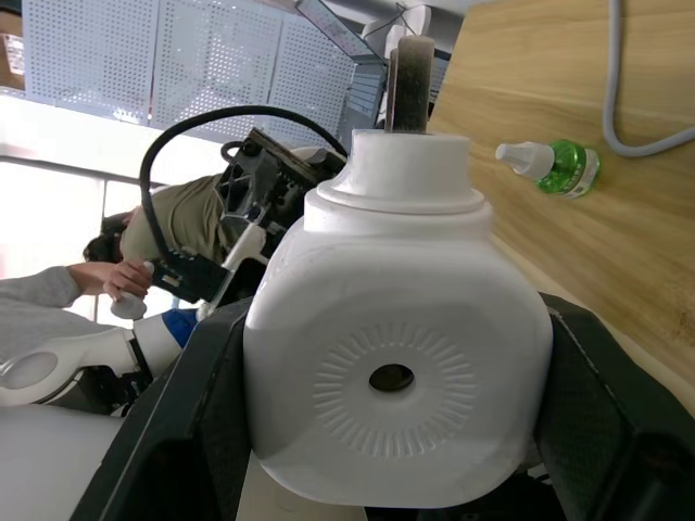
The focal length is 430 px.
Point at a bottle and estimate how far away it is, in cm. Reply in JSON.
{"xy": [563, 168], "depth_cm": 33.9}
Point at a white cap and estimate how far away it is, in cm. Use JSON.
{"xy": [529, 157], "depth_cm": 33.6}
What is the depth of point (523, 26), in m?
0.472
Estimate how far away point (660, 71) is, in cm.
30.6
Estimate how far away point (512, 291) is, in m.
0.070
